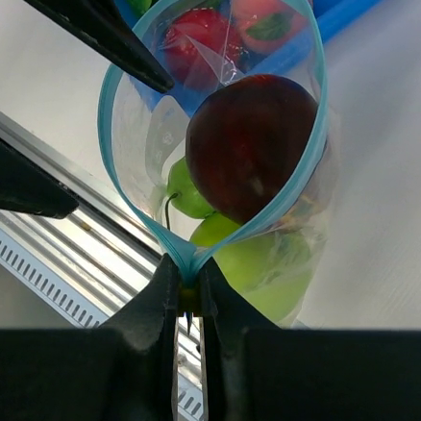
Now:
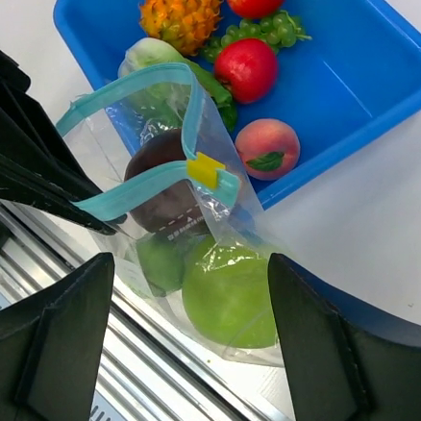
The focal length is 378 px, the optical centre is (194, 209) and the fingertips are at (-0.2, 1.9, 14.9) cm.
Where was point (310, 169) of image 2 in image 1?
[325, 26]
